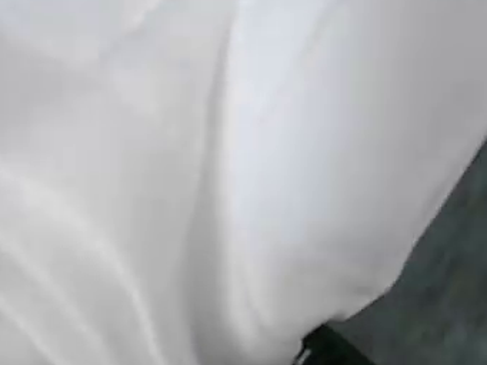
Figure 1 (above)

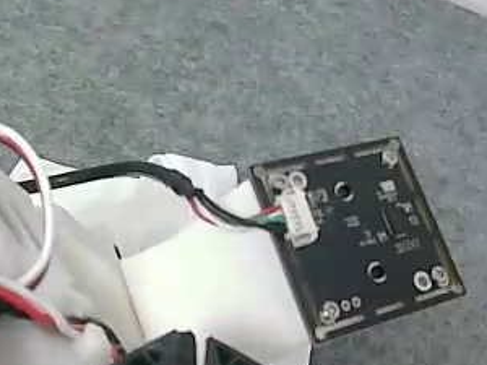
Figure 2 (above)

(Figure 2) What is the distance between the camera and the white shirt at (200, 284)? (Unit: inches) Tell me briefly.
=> It's 6.1 inches away.
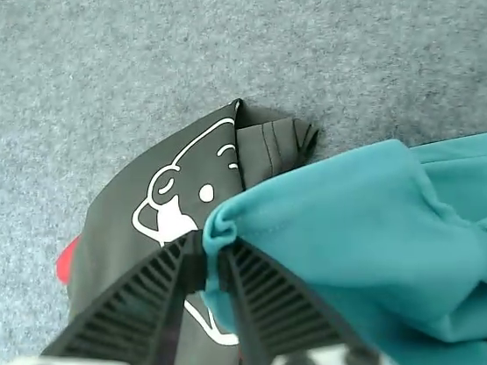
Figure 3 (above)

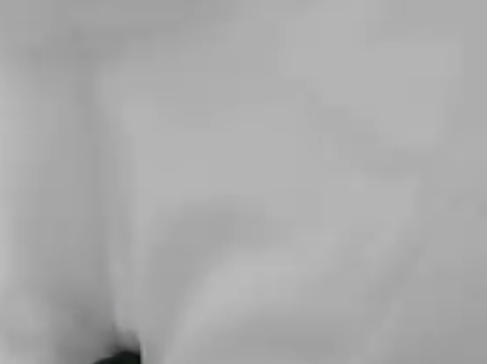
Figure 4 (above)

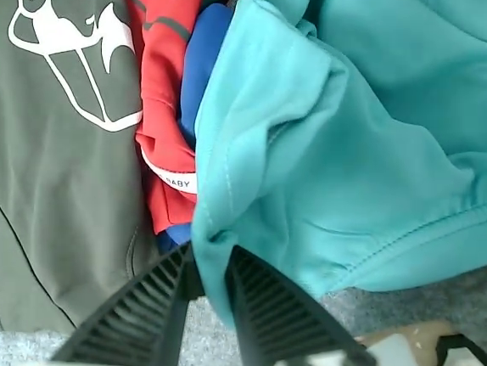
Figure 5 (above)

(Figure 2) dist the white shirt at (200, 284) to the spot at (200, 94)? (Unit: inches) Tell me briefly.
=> Approximately 11.4 inches.
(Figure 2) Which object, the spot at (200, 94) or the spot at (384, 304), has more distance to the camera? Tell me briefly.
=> That's the spot at (200, 94).
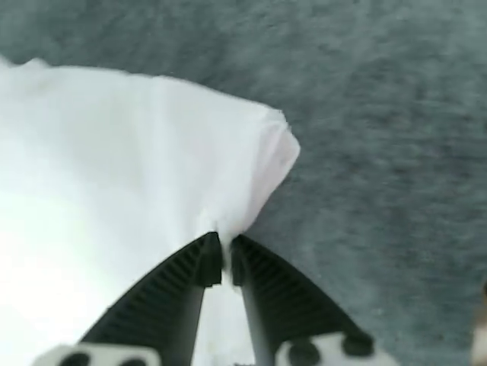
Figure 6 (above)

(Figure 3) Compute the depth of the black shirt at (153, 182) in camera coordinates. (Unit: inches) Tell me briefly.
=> Close to 9.7 inches.
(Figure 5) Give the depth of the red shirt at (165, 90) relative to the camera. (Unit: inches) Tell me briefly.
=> Approximately 6.6 inches.
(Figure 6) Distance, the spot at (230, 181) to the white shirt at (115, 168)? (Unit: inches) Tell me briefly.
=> approx 2.1 inches
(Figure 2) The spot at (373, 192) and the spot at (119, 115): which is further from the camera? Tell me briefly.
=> The spot at (119, 115) is further away.
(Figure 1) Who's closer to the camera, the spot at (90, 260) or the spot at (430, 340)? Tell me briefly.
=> The spot at (90, 260) is closest.
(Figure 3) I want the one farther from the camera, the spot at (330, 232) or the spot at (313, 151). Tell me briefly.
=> The farther one is the spot at (313, 151).
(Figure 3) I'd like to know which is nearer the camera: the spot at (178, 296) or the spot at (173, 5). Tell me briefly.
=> The spot at (178, 296) is the nearer one.
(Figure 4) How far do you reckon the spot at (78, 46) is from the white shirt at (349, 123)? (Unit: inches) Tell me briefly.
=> Around 1.9 inches.
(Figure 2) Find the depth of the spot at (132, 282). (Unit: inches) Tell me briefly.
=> That's 6.5 inches.
